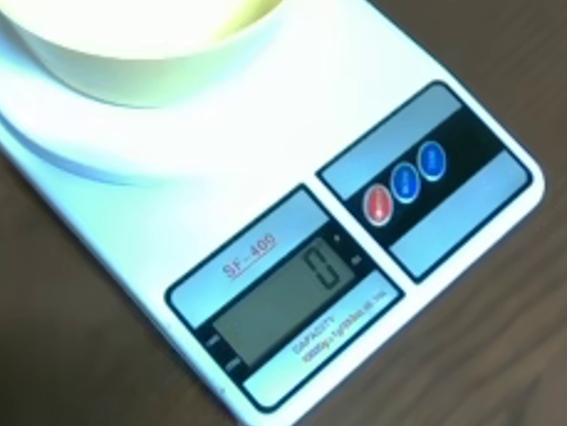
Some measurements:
- depth of the spot at <328, 30>: 32 cm.
- lens-to-spot at <360, 112> distance: 31 cm.
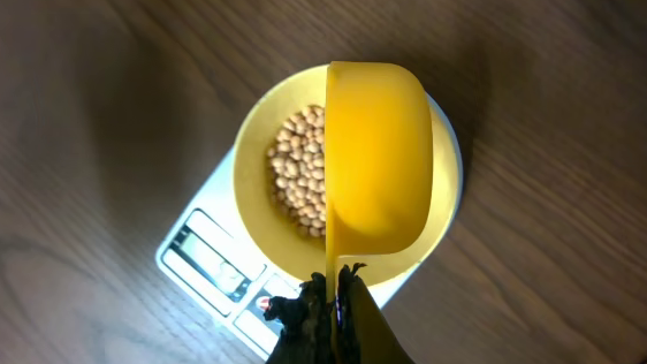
- depth of the spot at <371, 157>: 10 cm.
- lens-to-spot at <494, 27> distance: 26 cm.
